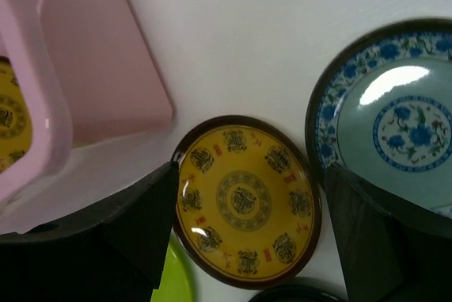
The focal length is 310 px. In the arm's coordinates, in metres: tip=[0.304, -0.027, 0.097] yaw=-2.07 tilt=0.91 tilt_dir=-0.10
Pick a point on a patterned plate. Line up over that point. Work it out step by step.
Patterned plate: at (247, 225)
Spot straight below the gripper: (313, 145)
Error right in the picture ≈ -0.063 m
Error up in the picture ≈ -0.075 m
Picture right, in the arm's axes = (cos(yaw), sin(yaw)) = (cos(-2.07), sin(-2.07)) = (-0.479, -0.878)
Picture up, in the arm's axes = (-sin(yaw), cos(yaw)) = (0.878, -0.479)
Move = error right × picture right + error up × picture up = -0.063 × (-0.479, -0.878) + (-0.075) × (0.878, -0.479) = (-0.036, 0.091) m
Goal = tip + move = (0.304, -0.027) + (-0.036, 0.091) = (0.268, 0.064) m
Distance to move = √((-0.036)² + 0.091²) = 0.098 m
Lined up before the move (within 0.02 m)? 0.098 ≥ 0.02, so no
